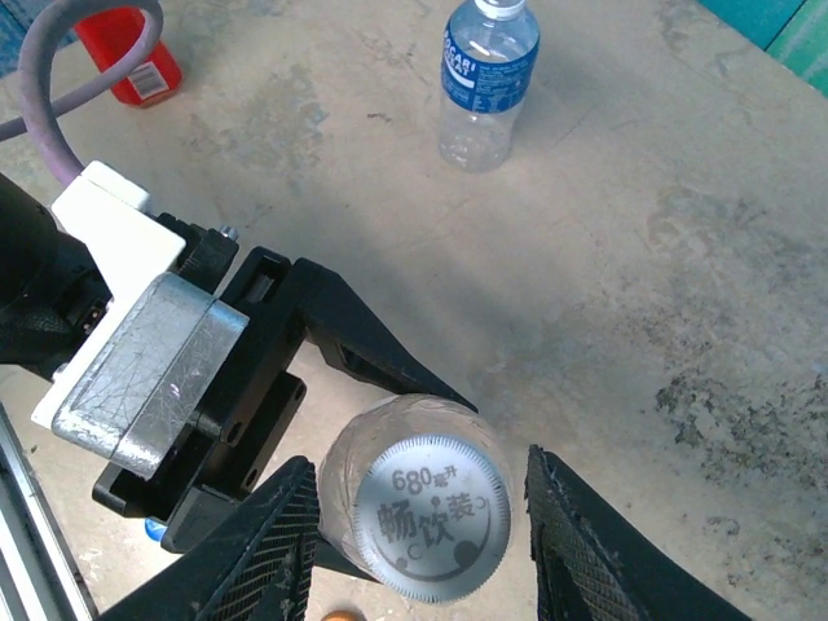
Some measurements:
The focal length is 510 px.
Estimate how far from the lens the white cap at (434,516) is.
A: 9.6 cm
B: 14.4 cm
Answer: A
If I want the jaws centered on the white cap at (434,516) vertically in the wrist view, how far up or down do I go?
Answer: down: 0.7 cm
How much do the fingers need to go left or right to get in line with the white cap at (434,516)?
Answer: right: 0.2 cm
